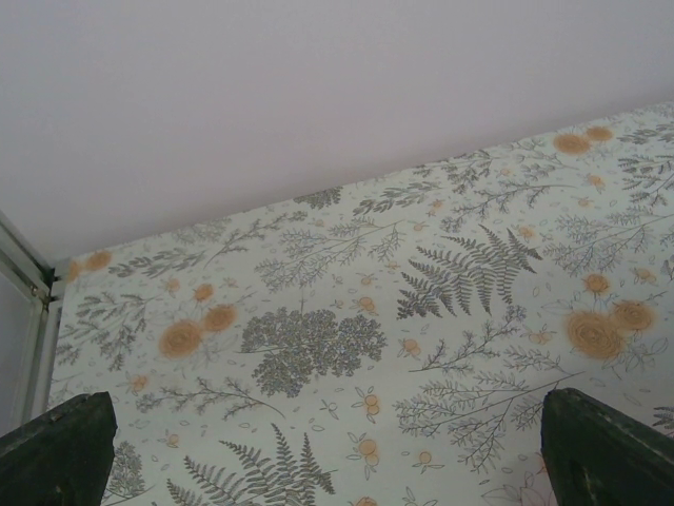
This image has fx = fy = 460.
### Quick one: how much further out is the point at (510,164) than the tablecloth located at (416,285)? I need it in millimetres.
99 millimeters

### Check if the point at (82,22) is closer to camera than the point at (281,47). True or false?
true

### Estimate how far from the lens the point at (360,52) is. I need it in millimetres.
453 millimeters

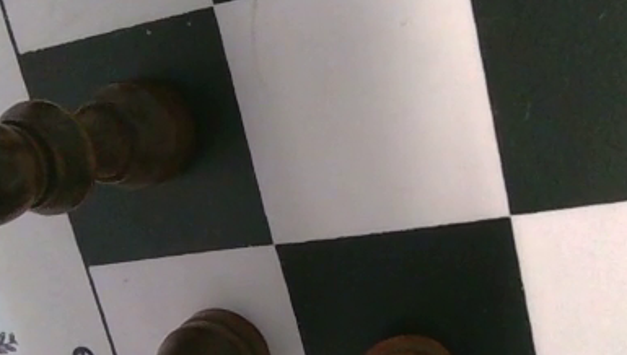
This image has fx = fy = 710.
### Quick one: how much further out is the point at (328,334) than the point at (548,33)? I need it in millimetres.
23 millimeters

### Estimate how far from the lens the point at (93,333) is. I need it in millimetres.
130 millimeters

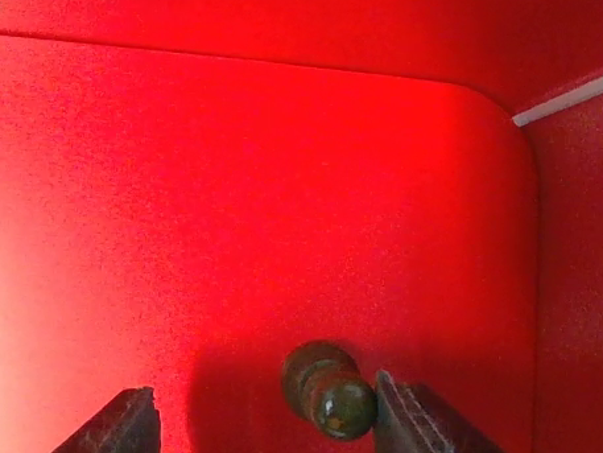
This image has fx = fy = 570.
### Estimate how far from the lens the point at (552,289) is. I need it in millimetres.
121 millimeters

